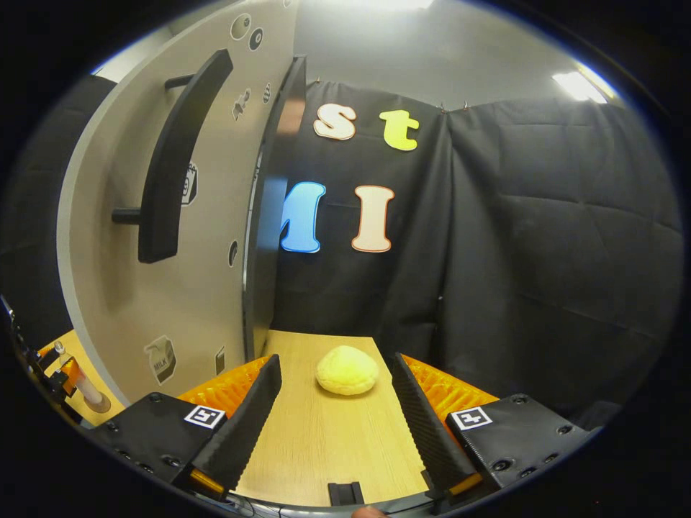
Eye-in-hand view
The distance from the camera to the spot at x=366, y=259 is 36.2 inches.
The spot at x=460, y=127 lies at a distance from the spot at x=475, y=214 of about 20.7 inches.
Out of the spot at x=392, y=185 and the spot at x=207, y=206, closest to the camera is the spot at x=207, y=206.
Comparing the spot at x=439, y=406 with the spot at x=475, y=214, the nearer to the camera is the spot at x=439, y=406.
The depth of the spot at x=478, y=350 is 28.3 inches.
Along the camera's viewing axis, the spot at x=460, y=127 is 33.2 inches out.
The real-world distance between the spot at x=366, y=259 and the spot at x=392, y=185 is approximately 14.5 inches.
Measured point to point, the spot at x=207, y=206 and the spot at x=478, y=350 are 37.7 inches apart.
